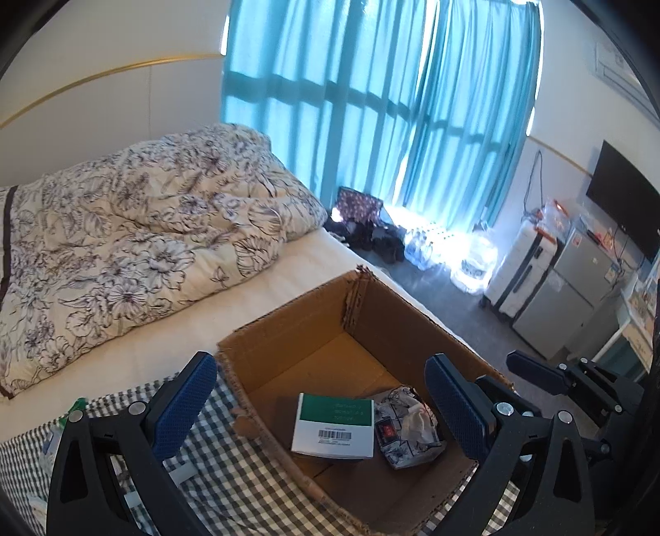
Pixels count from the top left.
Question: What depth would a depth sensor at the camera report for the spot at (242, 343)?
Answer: 0.262 meters

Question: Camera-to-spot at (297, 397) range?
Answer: 0.347 meters

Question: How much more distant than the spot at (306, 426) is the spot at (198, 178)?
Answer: 0.294 meters

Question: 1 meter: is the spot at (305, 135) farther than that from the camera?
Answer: yes

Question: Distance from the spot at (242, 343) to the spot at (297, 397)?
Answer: 0.143 meters

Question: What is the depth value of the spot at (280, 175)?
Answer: 0.614 meters

